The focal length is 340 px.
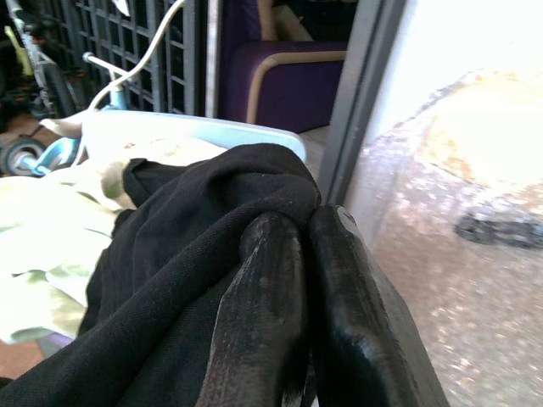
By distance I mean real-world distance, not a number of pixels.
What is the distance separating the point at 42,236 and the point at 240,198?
26.1 centimetres

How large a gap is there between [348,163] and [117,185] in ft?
2.12

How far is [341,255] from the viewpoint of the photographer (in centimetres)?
6.9

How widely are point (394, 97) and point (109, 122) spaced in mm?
608

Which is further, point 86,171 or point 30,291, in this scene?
point 86,171

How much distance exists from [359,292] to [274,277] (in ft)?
0.05

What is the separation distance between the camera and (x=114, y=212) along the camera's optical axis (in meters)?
0.31

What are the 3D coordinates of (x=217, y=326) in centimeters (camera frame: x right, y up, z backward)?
(-1.0, -2.3, -6.1)

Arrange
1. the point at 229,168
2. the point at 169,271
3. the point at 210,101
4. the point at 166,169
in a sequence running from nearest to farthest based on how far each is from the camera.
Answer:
the point at 169,271, the point at 229,168, the point at 166,169, the point at 210,101

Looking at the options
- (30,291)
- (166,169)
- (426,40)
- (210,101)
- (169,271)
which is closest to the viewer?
(169,271)

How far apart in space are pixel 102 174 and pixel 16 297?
5.21 inches

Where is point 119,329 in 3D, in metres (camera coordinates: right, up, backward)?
(-0.042, -0.036, -0.093)

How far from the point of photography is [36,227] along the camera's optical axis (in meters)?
0.30

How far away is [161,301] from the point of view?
0.307ft

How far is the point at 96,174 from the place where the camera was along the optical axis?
0.34 meters

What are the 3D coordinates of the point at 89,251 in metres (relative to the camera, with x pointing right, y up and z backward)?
(-0.152, -0.044, -0.283)

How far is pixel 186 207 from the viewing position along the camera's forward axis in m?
0.13

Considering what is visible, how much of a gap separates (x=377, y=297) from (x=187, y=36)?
1.32m

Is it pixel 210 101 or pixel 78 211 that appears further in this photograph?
pixel 210 101

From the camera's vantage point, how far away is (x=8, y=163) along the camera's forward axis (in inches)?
49.29

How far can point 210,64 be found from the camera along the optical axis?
131.3cm

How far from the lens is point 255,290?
0.06 metres
